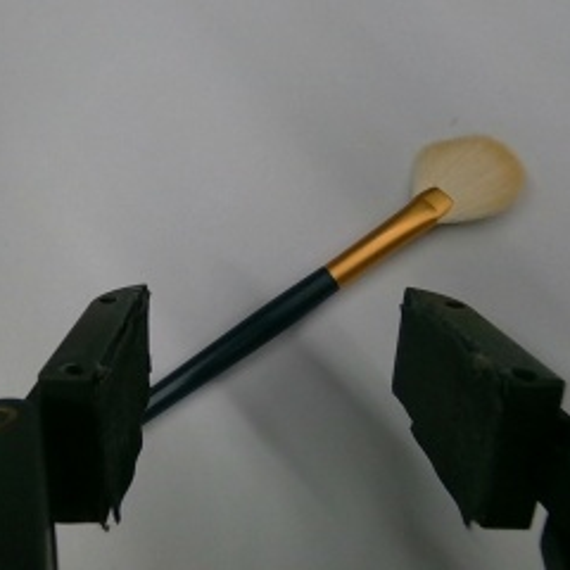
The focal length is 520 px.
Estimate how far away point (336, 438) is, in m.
0.13
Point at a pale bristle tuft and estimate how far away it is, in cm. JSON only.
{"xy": [469, 165], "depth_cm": 13.0}
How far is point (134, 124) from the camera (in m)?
0.16
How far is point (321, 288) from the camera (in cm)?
13.0
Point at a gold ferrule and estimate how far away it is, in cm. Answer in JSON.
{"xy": [416, 217], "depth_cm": 13.0}
